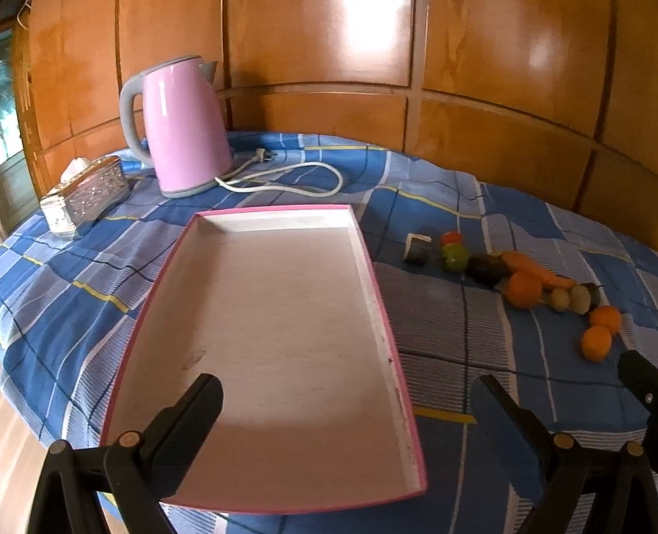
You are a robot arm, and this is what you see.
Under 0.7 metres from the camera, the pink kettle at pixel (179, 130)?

yep

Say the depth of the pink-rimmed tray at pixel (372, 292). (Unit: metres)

0.231 metres

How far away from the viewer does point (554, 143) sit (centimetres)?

40.9 centimetres

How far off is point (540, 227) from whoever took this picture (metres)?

0.382 metres

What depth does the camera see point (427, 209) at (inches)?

15.5 inches

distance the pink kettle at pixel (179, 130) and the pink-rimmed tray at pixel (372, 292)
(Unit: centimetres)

40.1 centimetres

